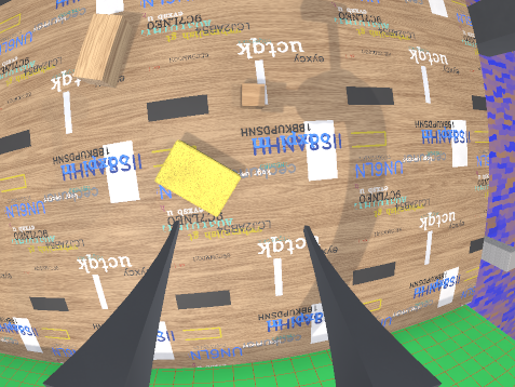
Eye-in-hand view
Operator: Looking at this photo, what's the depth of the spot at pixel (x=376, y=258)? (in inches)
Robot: Roughly 19.5 inches.
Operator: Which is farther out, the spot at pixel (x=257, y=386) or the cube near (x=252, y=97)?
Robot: The spot at pixel (x=257, y=386), it's more distant.
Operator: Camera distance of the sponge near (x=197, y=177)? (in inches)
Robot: It's roughly 15.7 inches from the lens.
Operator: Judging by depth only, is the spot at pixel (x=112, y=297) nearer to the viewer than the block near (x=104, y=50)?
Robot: No.
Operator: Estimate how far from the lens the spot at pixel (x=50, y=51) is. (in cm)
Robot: The camera is 36.1 centimeters from the spot at pixel (x=50, y=51).
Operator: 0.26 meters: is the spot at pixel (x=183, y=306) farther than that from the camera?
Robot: Yes.
